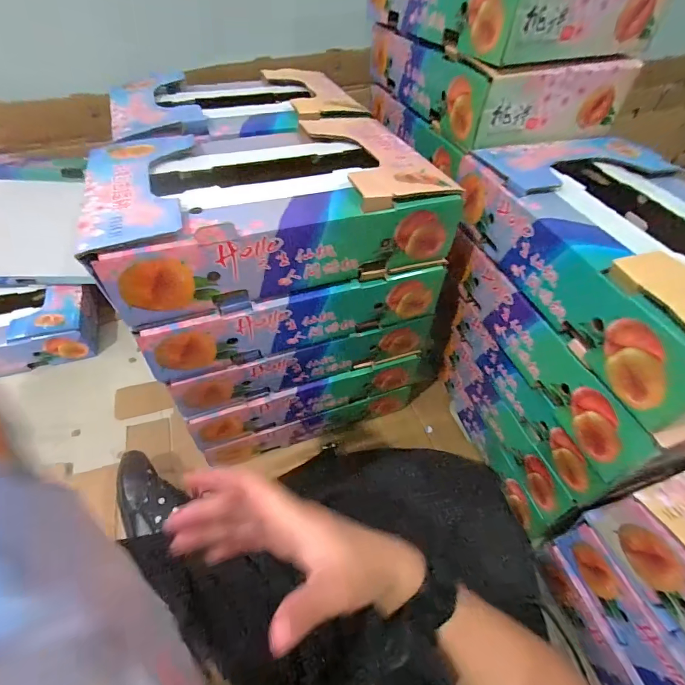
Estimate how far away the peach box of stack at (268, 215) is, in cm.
49.1
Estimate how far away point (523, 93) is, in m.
0.60
